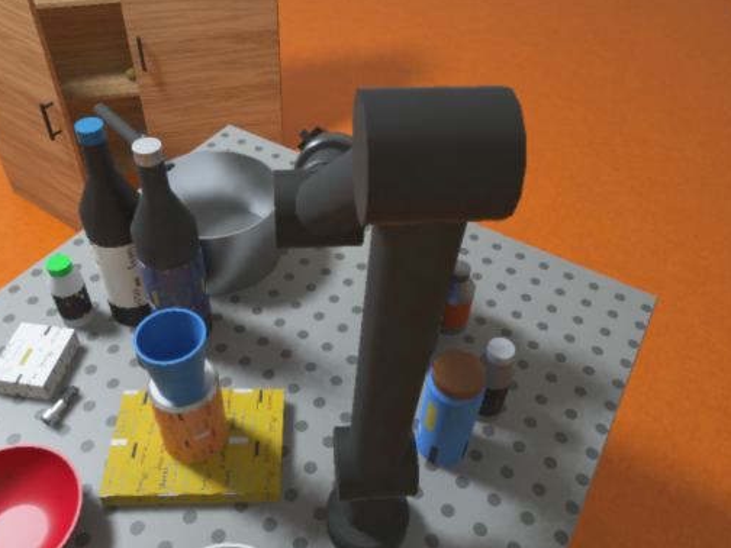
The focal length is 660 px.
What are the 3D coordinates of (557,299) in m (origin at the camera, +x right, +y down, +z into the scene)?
(0.283, 0.037, 0.979)

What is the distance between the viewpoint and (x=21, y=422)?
791 mm

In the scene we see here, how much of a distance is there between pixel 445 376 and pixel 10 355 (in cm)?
54.3

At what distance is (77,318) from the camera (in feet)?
2.90

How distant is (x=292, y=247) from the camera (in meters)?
0.55

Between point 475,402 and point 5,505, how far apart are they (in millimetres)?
518

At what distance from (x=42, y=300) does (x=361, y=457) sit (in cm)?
58.4

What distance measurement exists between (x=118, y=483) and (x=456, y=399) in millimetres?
378

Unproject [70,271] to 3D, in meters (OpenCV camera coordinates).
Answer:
(-0.379, -0.003, 0.840)

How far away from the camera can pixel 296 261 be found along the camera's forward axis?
100.4 cm

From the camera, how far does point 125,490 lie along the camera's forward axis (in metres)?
0.72

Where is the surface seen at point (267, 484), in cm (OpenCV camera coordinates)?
(-10.8, 23.1, 73.1)

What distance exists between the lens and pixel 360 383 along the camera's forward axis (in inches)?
19.34

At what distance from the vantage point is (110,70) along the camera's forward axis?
2.09 metres

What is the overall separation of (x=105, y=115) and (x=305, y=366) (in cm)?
51.1

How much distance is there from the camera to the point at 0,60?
164.1 centimetres

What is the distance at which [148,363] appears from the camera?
0.61 metres

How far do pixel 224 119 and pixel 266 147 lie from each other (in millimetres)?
1027
